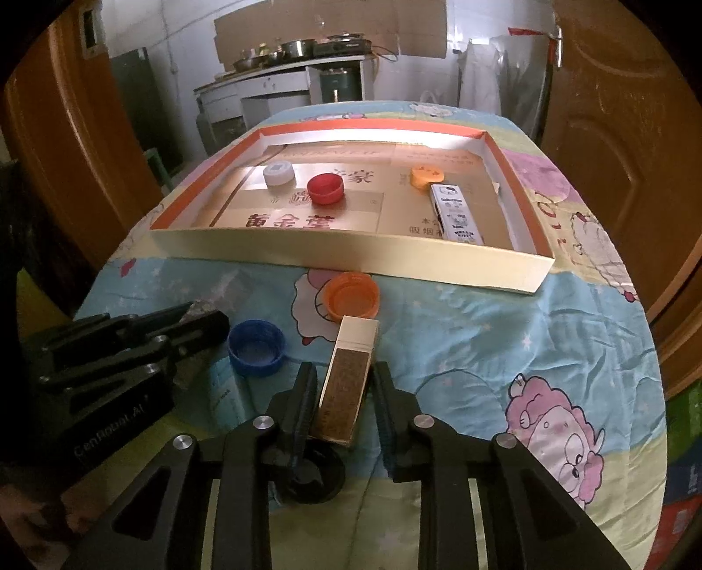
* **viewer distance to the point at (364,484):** 9.7 cm
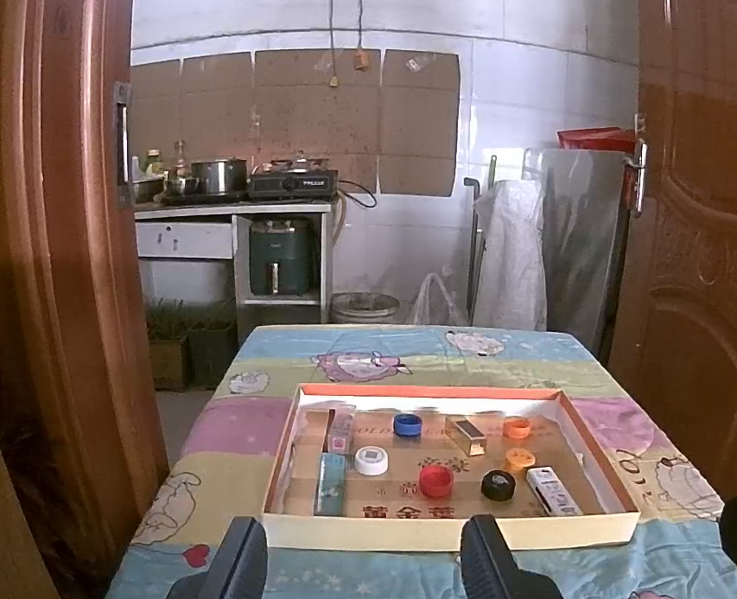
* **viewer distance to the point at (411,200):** 233.8 cm
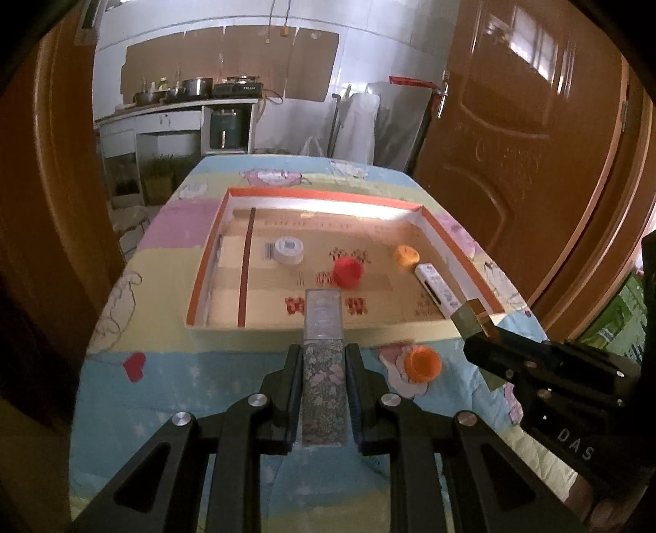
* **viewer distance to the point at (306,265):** 25.7 cm
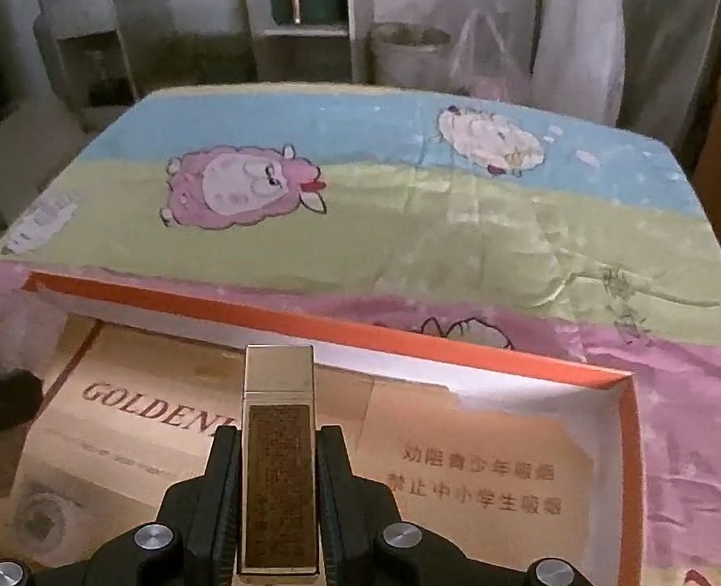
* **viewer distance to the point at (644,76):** 113.0 cm
